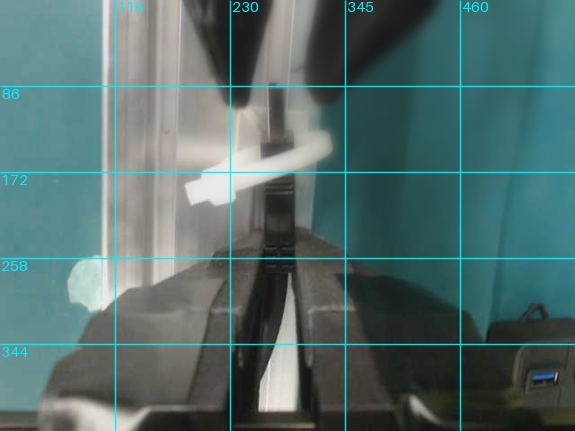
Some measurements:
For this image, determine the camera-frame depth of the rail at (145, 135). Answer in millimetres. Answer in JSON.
{"result_mm": 155}
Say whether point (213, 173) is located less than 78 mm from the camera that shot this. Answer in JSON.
{"result": false}
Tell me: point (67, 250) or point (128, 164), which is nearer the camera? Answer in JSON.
{"result": "point (128, 164)"}
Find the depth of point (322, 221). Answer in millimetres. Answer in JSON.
{"result_mm": 206}
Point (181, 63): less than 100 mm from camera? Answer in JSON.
{"result": false}
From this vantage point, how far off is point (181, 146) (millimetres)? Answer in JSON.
{"result_mm": 158}
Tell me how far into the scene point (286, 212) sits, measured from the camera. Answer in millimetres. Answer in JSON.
{"result_mm": 147}
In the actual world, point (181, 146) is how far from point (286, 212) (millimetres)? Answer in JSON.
{"result_mm": 36}
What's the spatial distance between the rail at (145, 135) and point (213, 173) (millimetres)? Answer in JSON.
{"result_mm": 41}
